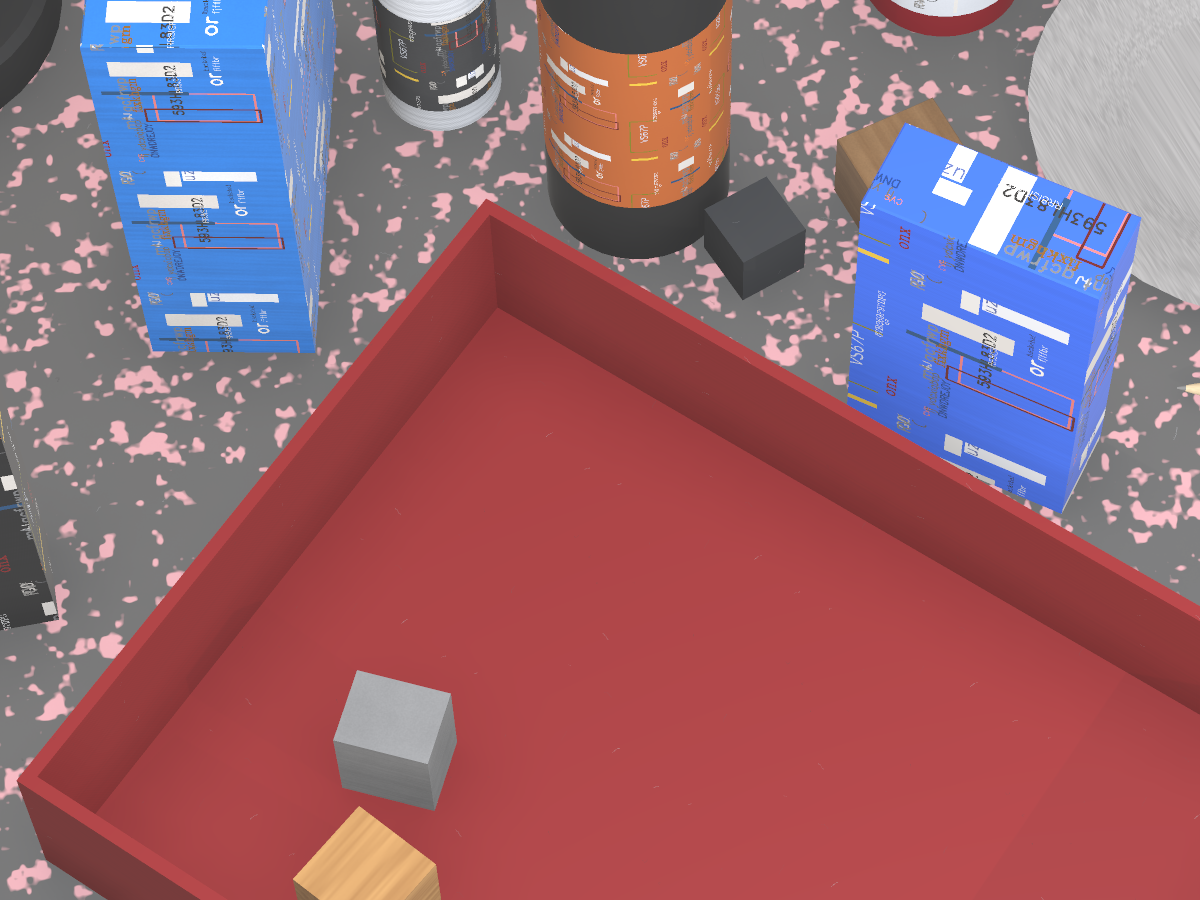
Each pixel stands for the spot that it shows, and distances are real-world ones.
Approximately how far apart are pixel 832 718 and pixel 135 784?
270 mm

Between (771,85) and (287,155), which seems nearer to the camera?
(287,155)

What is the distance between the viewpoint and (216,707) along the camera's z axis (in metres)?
1.549

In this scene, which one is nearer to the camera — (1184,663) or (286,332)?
(1184,663)

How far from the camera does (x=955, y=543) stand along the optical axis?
5.085 feet

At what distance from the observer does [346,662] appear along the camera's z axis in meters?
1.557

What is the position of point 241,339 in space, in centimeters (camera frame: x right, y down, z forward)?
(-14.5, -4.5, 161.8)

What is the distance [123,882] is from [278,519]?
155 mm

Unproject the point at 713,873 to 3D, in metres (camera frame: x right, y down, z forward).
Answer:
(0.043, 0.161, 1.512)

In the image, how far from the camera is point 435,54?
162.7 cm

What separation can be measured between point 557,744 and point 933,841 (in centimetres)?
14.9

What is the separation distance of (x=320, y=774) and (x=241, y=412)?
0.544 feet

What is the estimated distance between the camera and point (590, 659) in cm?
155.6

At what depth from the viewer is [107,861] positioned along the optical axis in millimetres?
1470

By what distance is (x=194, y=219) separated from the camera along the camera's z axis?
1537 mm

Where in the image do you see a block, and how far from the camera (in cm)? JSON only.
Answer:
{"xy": [754, 238], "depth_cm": 161.4}

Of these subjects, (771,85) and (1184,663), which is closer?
(1184,663)

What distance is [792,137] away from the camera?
1.672m
